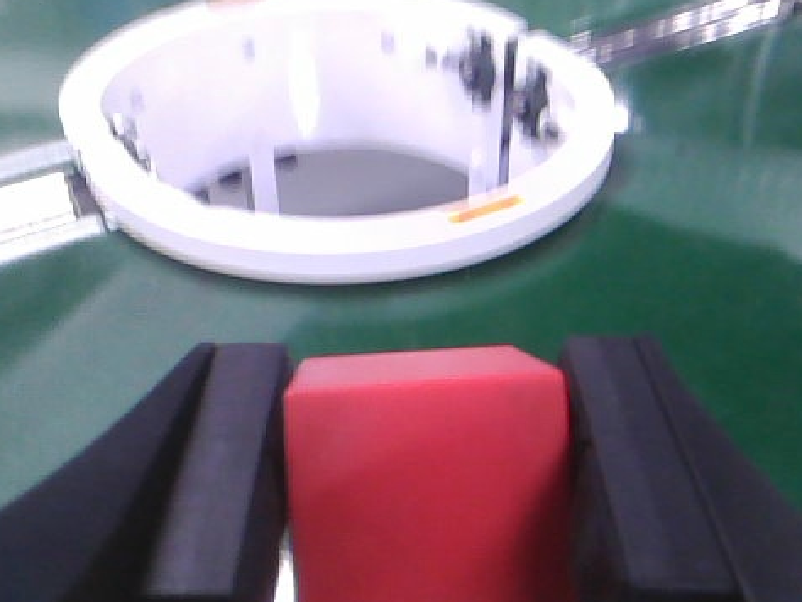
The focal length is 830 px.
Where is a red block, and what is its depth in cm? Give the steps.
Location: (428, 457)
Opposite edges: (289, 502), (568, 484)
Size in pixels = √((568 − 289)² + (502 − 484)²) = 280 px
Real size ≈ 3.7 cm
Depth = focal length × real size ÷ size in pixels = 830 × 3.7 ÷ 280 = 11.0 cm
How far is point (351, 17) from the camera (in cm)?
120.0
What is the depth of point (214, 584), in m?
0.081
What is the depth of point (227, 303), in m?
0.684
